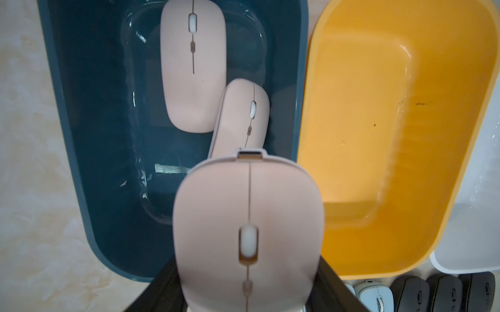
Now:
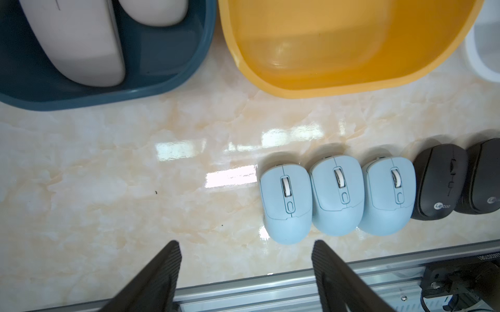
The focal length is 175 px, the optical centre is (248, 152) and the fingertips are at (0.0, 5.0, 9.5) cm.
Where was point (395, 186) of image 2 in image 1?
[379, 311]
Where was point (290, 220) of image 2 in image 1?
out of view
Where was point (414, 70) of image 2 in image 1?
[400, 269]
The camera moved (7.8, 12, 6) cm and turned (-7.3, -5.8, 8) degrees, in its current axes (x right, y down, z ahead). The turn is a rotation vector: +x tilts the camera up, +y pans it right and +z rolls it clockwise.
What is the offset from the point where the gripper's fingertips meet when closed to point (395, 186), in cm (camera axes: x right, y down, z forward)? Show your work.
Same point in image 1: (379, 311)
Lens distortion: small, but non-square pixels can throw off triangulation
Depth ≈ 19.9 cm
Right of the camera ≈ 16.8 cm
Down from the camera ≈ 3.6 cm
Offset = (right, down, depth) − fingertips = (16.8, 3.6, 19.9) − (0.0, 5.0, 9.5) = (16.8, -1.4, 10.4) cm
Between the fingers? no
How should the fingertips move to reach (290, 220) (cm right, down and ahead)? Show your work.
Same point in image 1: out of view, so can't triangulate
Depth ≈ 19.8 cm
Right of the camera ≈ 4.8 cm
Down from the camera ≈ 7.2 cm
Offset = (right, down, depth) − fingertips = (4.8, 7.2, 19.8) − (0.0, 5.0, 9.5) = (4.8, 2.2, 10.3) cm
Between the fingers? no
